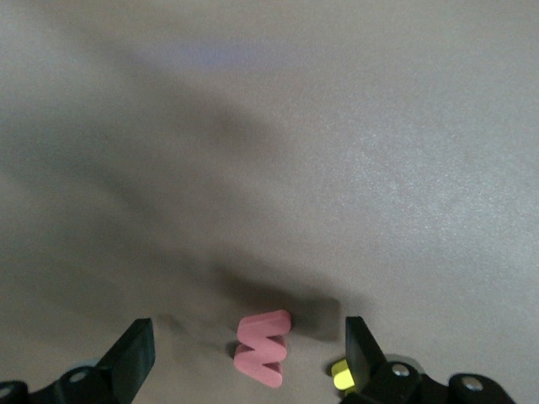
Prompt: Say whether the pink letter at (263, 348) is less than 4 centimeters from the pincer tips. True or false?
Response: True

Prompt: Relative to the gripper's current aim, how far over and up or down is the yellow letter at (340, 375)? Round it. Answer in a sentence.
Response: Slide 4 centimeters to the right and 2 centimeters down.

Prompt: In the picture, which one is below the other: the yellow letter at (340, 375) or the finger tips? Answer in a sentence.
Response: In the picture, the yellow letter at (340, 375) is below the finger tips.

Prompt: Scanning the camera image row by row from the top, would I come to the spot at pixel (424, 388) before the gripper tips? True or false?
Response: False.

